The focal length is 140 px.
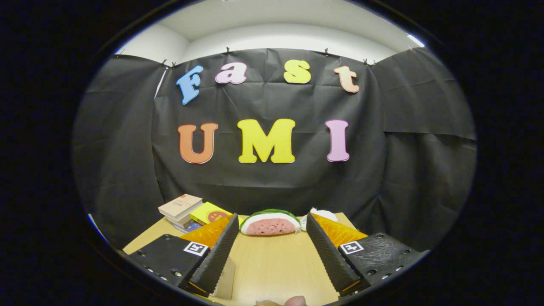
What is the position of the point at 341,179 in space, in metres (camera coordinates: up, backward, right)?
(-0.188, -0.858, 0.456)

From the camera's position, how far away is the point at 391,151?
730 mm

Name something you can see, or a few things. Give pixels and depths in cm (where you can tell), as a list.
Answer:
- pale block [225, 278]
- light wooden table [272, 263]
- yellow box [209, 213]: 61.3 cm

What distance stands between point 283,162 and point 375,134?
72.5cm

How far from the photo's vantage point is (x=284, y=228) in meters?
0.562

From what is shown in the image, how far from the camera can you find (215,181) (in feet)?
2.824

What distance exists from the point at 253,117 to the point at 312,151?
0.452 metres

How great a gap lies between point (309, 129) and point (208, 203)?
2.659 feet

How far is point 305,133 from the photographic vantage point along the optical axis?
846mm

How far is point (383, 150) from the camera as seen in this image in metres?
0.794

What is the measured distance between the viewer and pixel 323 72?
2.669 feet

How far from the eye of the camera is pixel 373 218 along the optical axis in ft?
2.579

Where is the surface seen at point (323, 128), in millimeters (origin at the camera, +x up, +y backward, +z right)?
(200, -842, 311)

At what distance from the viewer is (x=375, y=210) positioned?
80.2 centimetres

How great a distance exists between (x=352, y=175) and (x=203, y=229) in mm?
971
